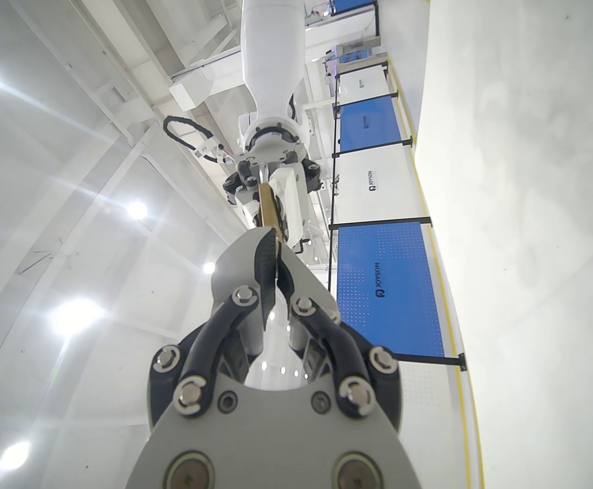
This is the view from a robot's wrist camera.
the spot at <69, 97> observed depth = 100.7 in.
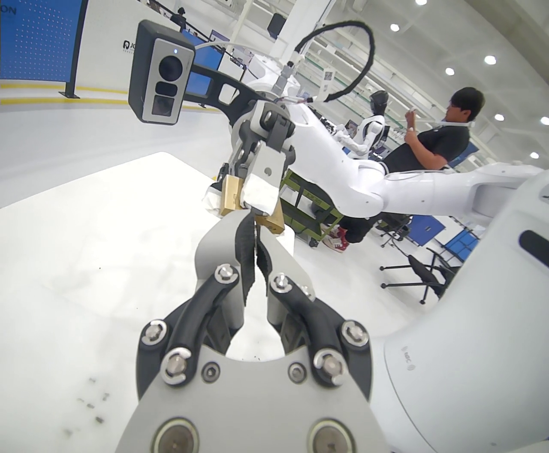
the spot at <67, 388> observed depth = 8.5 in.
